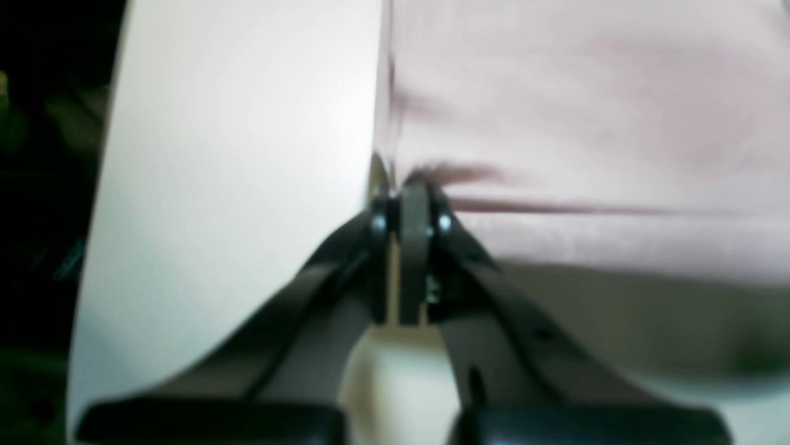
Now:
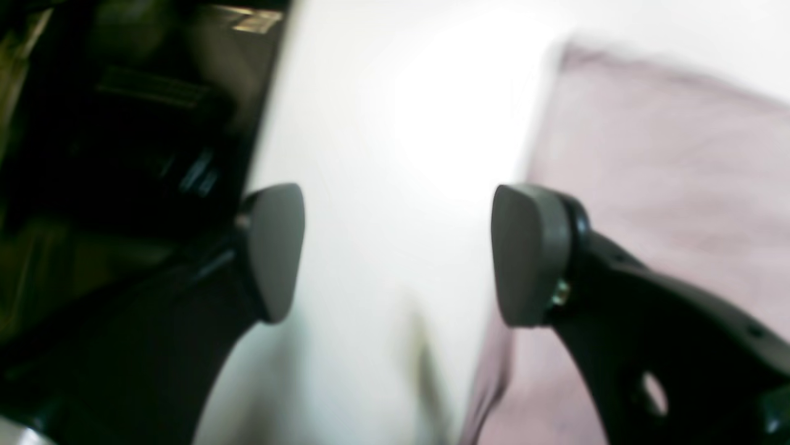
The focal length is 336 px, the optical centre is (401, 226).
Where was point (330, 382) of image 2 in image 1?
out of view
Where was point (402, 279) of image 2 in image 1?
hidden
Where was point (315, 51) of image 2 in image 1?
[152, 142]
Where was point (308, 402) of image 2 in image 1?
out of view
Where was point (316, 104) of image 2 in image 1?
[158, 197]
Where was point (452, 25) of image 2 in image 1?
[294, 104]
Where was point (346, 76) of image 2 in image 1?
[189, 165]
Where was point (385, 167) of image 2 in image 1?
[241, 256]
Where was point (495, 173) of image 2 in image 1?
hidden
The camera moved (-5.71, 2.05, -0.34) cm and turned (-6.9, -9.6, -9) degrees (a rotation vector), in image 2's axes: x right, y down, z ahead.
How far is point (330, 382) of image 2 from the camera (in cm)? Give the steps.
In image 1: out of view, so can't triangulate
Depth ≈ 24.0 cm
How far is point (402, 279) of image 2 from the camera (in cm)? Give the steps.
In image 1: hidden, so can't triangulate
Depth ≈ 23.9 cm
